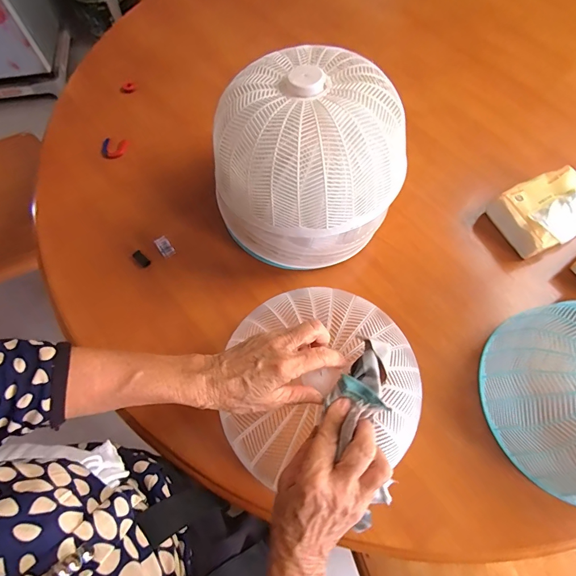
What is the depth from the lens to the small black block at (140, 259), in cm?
55.1
